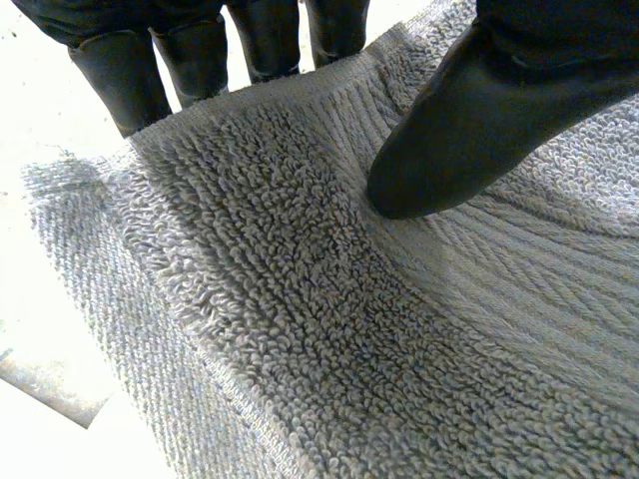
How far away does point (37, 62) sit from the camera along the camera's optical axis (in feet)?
1.484

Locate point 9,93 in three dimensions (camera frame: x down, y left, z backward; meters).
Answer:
(-0.173, 0.359, -0.449)

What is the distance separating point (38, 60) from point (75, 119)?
7.2 cm

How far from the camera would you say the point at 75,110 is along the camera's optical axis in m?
0.472

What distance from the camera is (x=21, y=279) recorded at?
1.588ft

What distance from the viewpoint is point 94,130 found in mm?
483

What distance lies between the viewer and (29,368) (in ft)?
1.650

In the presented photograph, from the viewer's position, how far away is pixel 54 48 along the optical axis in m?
0.457

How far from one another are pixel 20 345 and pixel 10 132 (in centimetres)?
26.5

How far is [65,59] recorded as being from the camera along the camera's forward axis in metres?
0.463

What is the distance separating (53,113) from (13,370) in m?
0.329

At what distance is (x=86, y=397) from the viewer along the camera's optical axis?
530mm

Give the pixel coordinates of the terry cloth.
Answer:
(301, 319)

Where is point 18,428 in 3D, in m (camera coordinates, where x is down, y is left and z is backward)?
(0.213, 0.346, -0.445)
